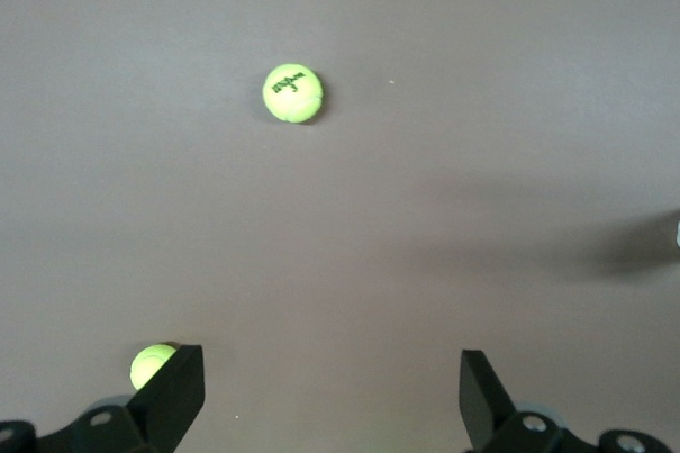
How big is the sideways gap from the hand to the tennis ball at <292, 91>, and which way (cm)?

Left: 6.7 cm.

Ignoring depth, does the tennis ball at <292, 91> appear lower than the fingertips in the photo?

No.

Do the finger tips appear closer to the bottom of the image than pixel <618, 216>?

Yes.

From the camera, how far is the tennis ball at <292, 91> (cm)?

49.8 cm.

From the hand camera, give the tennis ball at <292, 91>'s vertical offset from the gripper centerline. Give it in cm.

Up: 16.7 cm.

